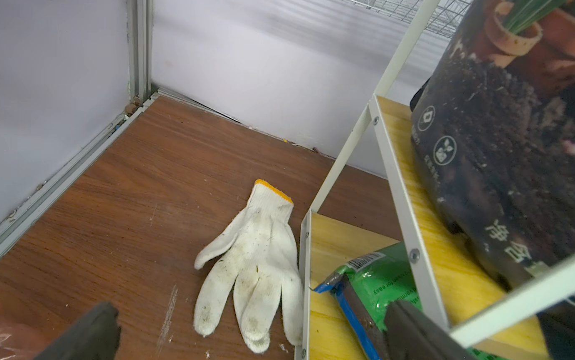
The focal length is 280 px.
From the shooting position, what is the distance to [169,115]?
47.8 centimetres

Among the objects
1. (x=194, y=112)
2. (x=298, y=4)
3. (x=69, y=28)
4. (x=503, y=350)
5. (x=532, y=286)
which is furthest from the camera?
(x=194, y=112)

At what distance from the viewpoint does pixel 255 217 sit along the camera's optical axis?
36.3 centimetres

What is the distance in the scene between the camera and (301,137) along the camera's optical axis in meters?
0.563

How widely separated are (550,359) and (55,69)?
19.08 inches

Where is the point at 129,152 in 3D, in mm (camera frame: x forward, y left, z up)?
(392, 240, 40)

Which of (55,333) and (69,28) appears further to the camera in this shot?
(69,28)

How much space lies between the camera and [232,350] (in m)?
0.284

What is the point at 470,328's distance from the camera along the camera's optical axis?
0.423 ft

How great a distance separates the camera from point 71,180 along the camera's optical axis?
0.337 m

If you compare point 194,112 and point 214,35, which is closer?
point 214,35

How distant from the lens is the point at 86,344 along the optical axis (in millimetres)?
72

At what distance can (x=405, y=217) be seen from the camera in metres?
0.185

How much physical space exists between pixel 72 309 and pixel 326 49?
470mm

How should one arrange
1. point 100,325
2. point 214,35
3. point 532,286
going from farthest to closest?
1. point 214,35
2. point 532,286
3. point 100,325

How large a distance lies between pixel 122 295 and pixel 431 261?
277 millimetres

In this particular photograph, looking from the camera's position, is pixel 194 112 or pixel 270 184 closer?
pixel 270 184

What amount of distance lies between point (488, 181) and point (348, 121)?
0.401 m

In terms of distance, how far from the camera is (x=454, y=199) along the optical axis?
0.166 meters

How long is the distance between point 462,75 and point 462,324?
0.123 meters

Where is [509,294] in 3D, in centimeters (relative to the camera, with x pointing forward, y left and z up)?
(11.5, -7.7, -3.7)

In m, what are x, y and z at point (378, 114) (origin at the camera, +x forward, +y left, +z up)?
(0.256, -0.077, 0.055)

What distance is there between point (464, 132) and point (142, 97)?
539mm
